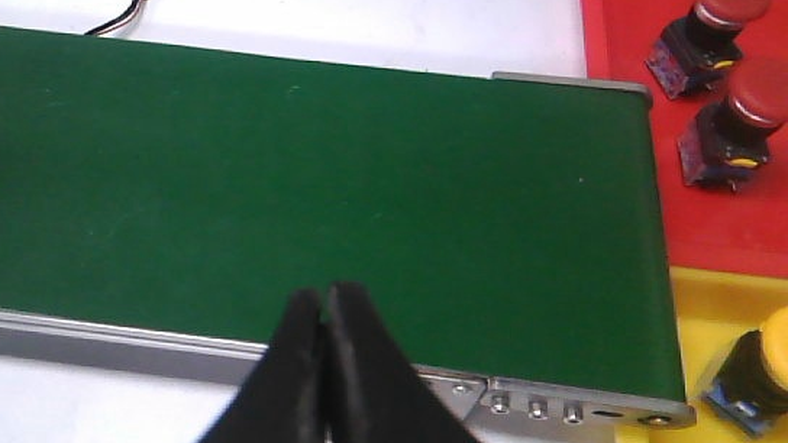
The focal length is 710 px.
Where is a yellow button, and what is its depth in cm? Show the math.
Location: (774, 327)
Edge pixels: (774, 313), (774, 380)
Span in the image = 380 − 313 = 67 px
True span ≈ 2.6 cm
Depth = focal length × true span ÷ span in the image = 710 × 2.6 ÷ 67 = 27.6 cm
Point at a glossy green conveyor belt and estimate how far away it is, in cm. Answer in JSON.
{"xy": [81, 178], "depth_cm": 32.6}
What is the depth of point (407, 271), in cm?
30.4
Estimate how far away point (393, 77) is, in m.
0.36
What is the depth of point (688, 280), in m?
0.34
